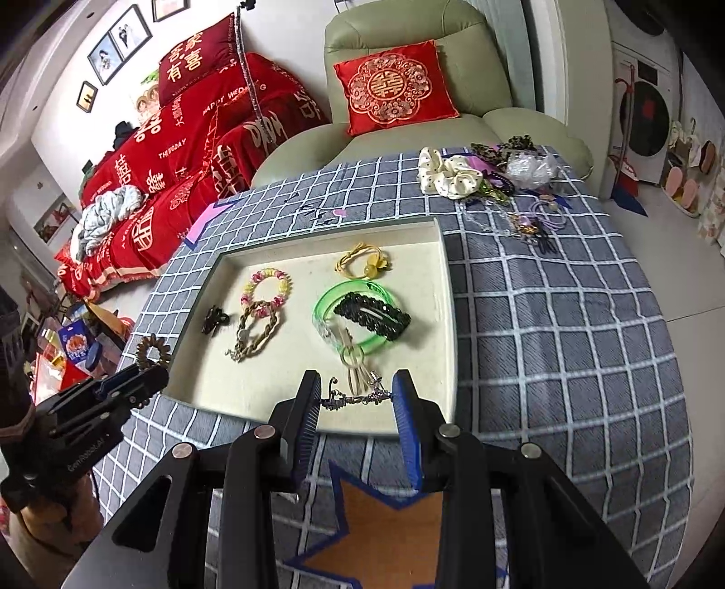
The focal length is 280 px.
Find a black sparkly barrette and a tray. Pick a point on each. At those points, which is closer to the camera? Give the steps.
Black sparkly barrette: pixel (376, 316), depth ≈ 23.6 cm
Tray: pixel (207, 381), depth ≈ 27.0 cm
Compare the depths: 23.6 < 27.0
Closer: black sparkly barrette
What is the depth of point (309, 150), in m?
0.758
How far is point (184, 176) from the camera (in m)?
1.360
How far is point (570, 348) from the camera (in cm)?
18.3
